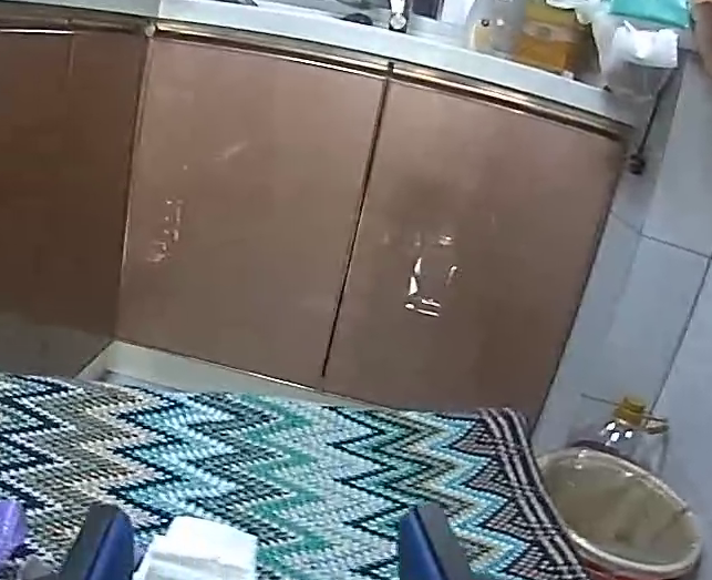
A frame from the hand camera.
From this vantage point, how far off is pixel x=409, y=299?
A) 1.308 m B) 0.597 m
A
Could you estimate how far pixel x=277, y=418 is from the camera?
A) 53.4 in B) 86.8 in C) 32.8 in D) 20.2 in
D
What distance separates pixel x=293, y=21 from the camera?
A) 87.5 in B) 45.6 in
B
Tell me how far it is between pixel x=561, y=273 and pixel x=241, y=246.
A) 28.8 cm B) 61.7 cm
B
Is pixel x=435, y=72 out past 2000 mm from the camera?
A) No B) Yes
A
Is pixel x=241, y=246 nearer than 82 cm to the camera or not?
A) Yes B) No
B
